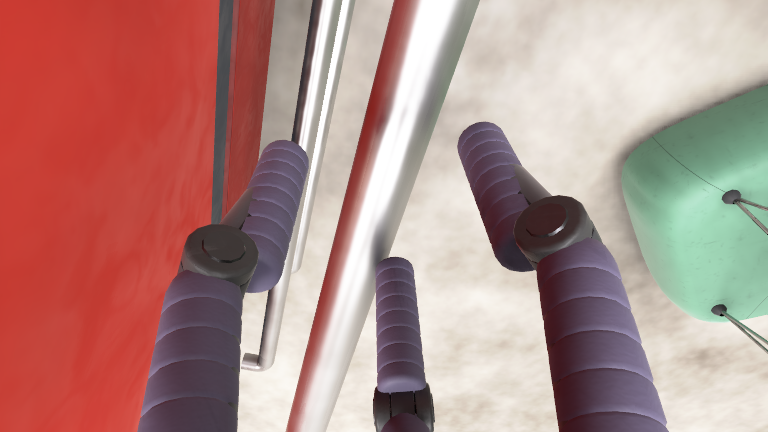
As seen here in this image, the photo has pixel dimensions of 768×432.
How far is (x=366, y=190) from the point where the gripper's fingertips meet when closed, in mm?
15

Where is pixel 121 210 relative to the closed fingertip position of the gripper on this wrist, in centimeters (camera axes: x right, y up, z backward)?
(-10.6, 0.3, -4.4)

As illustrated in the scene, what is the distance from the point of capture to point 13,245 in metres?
0.12

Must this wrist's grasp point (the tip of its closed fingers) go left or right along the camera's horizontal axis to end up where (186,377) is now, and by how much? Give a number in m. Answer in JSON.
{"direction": "left", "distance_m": 0.031}

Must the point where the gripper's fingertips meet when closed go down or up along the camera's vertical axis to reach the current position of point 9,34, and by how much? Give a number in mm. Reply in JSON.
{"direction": "up", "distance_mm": 42}

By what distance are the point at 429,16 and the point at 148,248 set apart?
173 mm

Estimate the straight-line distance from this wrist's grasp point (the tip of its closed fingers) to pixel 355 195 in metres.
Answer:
0.02

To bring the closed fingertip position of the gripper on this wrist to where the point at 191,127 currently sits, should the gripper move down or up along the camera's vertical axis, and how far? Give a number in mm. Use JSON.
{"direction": "up", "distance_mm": 47}

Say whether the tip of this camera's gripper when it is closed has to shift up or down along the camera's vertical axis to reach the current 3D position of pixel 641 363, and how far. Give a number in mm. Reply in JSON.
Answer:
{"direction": "down", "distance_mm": 21}

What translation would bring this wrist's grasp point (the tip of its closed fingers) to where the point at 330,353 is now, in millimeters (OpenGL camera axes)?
(-24, -59, -57)

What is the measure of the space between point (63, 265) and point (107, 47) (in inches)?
2.83

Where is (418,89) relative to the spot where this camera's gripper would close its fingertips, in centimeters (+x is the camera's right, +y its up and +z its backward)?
(0.8, 3.5, 1.1)

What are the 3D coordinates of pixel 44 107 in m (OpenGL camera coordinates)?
(-0.091, 0.029, -0.117)

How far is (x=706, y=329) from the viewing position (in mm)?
1231

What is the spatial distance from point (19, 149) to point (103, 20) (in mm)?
49

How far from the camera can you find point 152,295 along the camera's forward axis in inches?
9.03

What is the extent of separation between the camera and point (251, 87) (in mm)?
555

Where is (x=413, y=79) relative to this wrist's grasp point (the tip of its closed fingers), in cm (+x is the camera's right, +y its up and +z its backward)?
(0.7, 3.7, 1.3)

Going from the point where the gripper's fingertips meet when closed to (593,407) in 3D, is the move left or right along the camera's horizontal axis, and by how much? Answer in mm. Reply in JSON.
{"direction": "right", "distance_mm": 27}

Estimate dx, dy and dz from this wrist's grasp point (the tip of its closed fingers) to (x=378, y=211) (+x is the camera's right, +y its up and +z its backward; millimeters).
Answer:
(-3, 2, -13)
